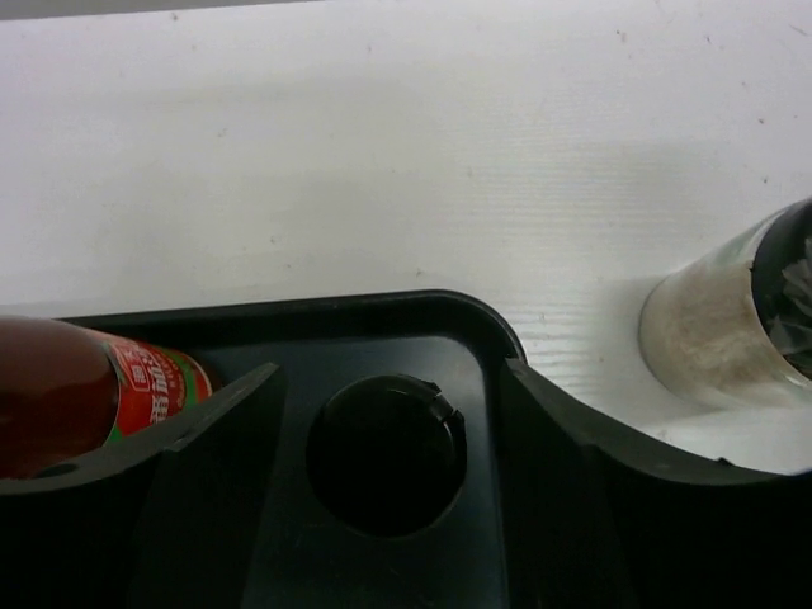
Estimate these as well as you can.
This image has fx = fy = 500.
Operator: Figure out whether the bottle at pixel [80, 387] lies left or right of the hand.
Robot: left
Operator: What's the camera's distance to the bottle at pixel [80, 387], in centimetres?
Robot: 14.1
